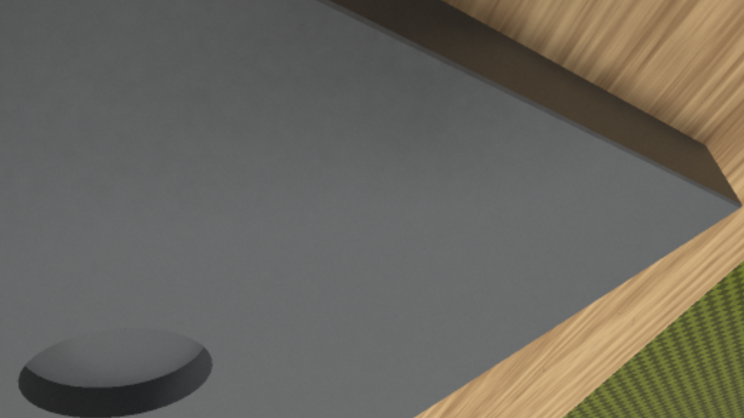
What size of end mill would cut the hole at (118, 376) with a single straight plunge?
4 centimeters
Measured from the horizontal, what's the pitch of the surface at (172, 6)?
0 degrees
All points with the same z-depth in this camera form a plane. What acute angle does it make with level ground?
55 degrees
